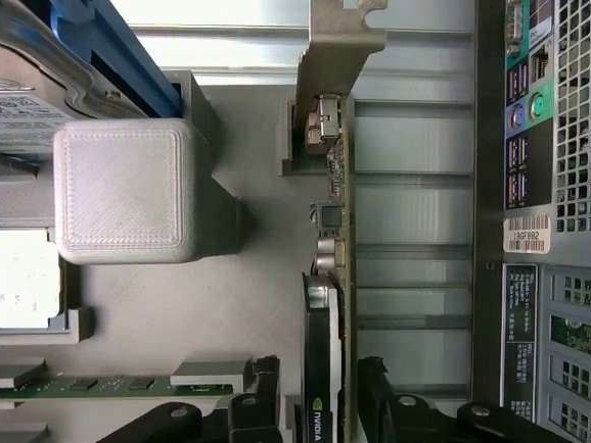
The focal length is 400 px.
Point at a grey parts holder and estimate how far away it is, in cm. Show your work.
Pixel: (139, 201)
Edge pixels: (145, 119), (147, 262)
Span in the image = sqrt((147 - 145)**2 + (262 - 119)**2) = 143 px
Physical span ~ 2.8 cm
Distance = focal length * physical span / span in the image = 400 * 2.8 / 143 = 7.8 cm
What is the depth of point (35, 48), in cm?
9.1
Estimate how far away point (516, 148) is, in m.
0.197
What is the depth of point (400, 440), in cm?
8.4
